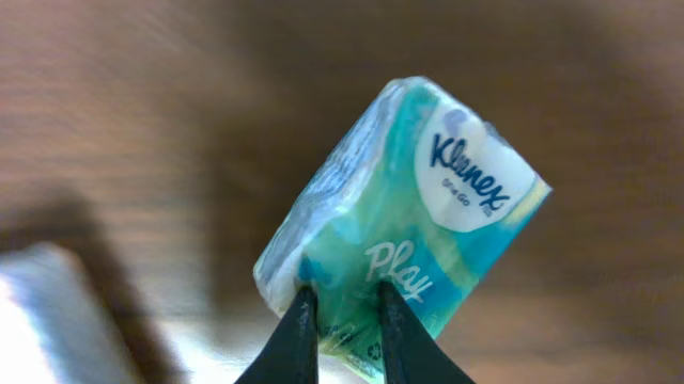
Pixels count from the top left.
> How far is the teal packet at (x=419, y=201) from the end effector fingertips? Answer in a sentence.
The gap between the jaw tips and the teal packet at (x=419, y=201) is about 3.9 centimetres.
